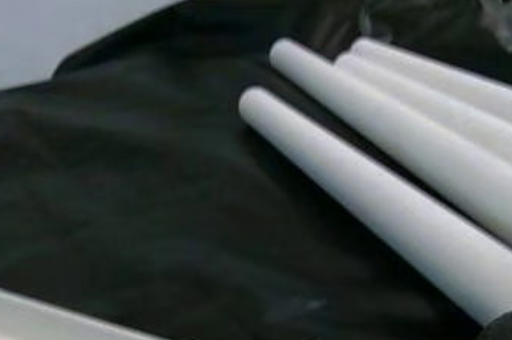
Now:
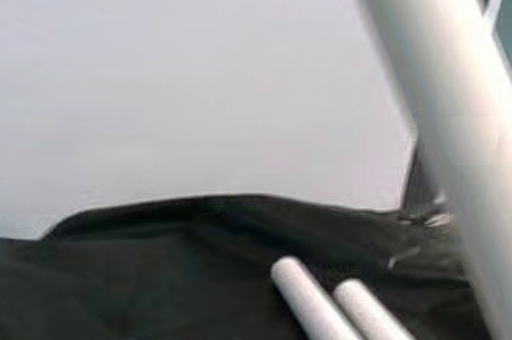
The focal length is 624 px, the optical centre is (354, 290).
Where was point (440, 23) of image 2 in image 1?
out of view
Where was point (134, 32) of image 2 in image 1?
out of view
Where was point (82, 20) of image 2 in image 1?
out of view
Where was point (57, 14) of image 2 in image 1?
out of view
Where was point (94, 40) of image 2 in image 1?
out of view
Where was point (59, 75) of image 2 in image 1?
out of view
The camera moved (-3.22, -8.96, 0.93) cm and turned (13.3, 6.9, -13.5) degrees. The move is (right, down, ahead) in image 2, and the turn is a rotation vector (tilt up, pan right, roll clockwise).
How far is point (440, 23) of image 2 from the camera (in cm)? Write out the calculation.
In image 1: out of view, so can't triangulate
Depth: about 19.0 cm
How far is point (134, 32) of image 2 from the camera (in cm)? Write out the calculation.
In image 1: out of view, so can't triangulate
Depth: about 53.5 cm
